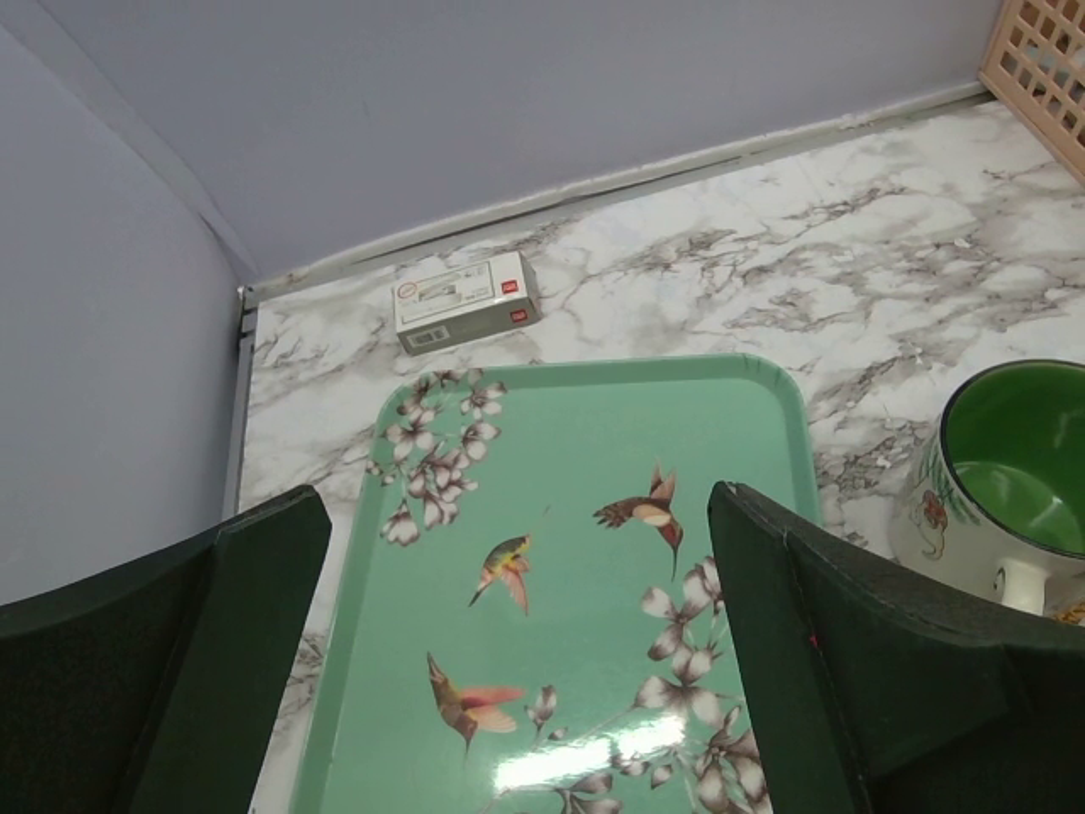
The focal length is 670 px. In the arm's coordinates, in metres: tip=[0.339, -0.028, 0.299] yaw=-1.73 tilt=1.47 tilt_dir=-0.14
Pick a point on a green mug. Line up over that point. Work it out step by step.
Green mug: pixel (1026, 433)
Where the gripper would land: (631, 716)
Offset right in the image ≈ 0.229 m
Offset up in the image ≈ 0.123 m
Image right, in the arm's axes = (cos(yaw), sin(yaw)) = (cos(-1.73), sin(-1.73)) = (-0.159, -0.987)
Image up, in the arm's axes = (-sin(yaw), cos(yaw)) = (0.987, -0.159)
Move = offset right × image right + offset up × image up = 0.229 × (-0.159, -0.987) + 0.123 × (0.987, -0.159) = (0.085, -0.246) m
Goal = tip + move = (0.339, -0.028) + (0.085, -0.246) = (0.424, -0.274) m
Length of the move = √(0.085² + (-0.246)²) = 0.260 m
Lined up to begin with (within 0.02 m)? 0.260 ≥ 0.02, so no
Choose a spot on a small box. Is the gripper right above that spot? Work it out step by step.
Small box: pixel (487, 297)
Where the gripper would land: (631, 716)
Offset right in the image ≈ -0.088 m
Offset up in the image ≈ 0.302 m
Image right, in the arm's axes = (cos(yaw), sin(yaw)) = (cos(-1.73), sin(-1.73)) = (-0.159, -0.987)
Image up, in the arm's axes = (-sin(yaw), cos(yaw)) = (0.987, -0.159)
Move = offset right × image right + offset up × image up = -0.088 × (-0.159, -0.987) + 0.302 × (0.987, -0.159) = (0.312, 0.039) m
Goal = tip + move = (0.339, -0.028) + (0.312, 0.039) = (0.651, 0.011) m
Length of the move = √(0.312² + 0.039²) = 0.314 m
Lined up (within 0.02 m)? 0.314 ≥ 0.02, so no
